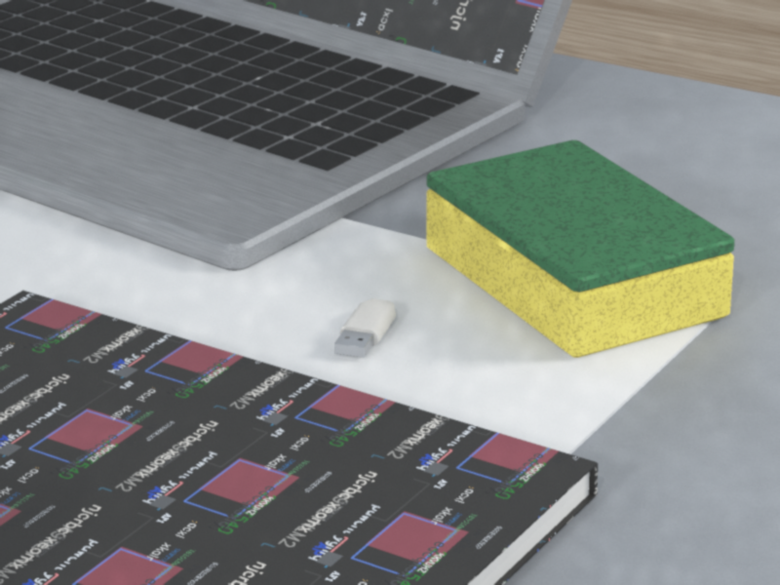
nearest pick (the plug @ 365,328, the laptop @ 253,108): plug
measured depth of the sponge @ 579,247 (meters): 0.93
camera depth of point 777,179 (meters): 1.07
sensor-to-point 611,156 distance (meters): 1.10
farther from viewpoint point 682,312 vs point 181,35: point 181,35
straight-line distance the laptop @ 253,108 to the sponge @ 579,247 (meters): 0.23
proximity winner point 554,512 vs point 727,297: point 554,512
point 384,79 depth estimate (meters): 1.14
